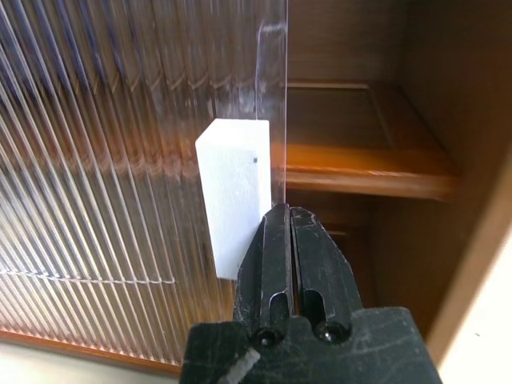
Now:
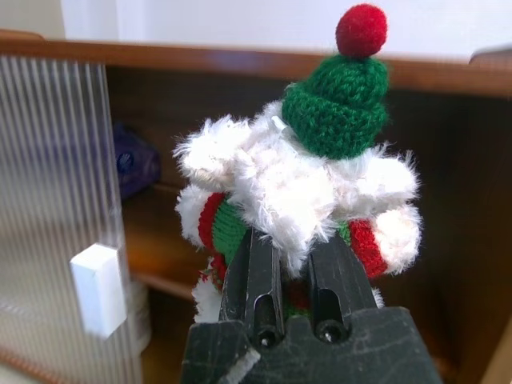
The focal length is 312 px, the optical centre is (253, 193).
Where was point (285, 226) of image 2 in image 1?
moved
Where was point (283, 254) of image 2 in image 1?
moved
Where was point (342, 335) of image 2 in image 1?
on the gripper
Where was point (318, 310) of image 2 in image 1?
on the gripper
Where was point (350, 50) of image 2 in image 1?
moved
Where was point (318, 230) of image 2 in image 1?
moved
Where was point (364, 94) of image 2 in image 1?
moved
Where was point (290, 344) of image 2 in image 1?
on the gripper
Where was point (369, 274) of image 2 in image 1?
on the gripper
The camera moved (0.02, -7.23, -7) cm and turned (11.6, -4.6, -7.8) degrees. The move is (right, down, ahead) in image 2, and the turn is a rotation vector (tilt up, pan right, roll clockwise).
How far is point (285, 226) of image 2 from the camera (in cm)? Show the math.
Match in image 1: it moved, so can't triangulate
Depth by eye ≈ 8.2 cm
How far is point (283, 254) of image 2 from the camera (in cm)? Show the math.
Match in image 1: it moved, so can't triangulate
Depth by eye ≈ 8.3 cm
